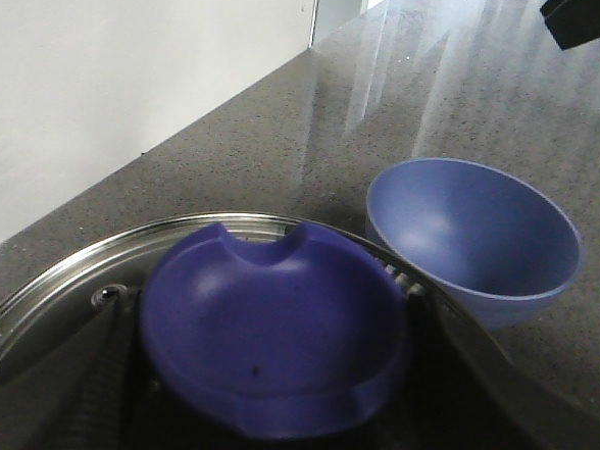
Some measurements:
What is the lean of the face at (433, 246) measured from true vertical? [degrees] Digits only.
80
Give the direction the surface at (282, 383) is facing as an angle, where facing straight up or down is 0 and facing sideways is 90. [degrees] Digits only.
5
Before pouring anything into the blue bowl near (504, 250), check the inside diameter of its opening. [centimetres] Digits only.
14.4
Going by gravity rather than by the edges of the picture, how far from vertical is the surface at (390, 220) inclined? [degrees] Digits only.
28
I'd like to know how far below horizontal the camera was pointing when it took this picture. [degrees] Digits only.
42
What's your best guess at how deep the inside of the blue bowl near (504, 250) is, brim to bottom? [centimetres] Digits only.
6.3
